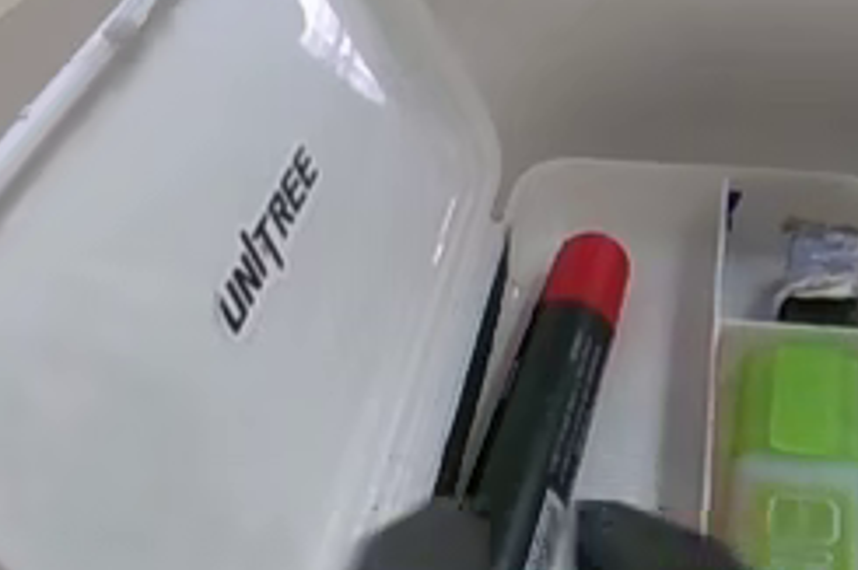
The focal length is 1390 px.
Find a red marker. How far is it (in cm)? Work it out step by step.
Position in the image: (541, 428)
Edge pixels: (483, 439), (578, 464)
Apparent size = sqrt((578 - 483)^2 + (464 - 439)^2) = 98 px
Actual size: about 1.8 cm
Distance from the camera = focal length * actual size / apparent size = 1390 * 1.8 / 98 = 25.5 cm
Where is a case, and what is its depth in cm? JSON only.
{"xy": [166, 358], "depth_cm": 19.8}
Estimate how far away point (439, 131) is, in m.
0.306
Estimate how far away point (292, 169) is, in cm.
24.7
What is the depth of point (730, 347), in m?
0.274
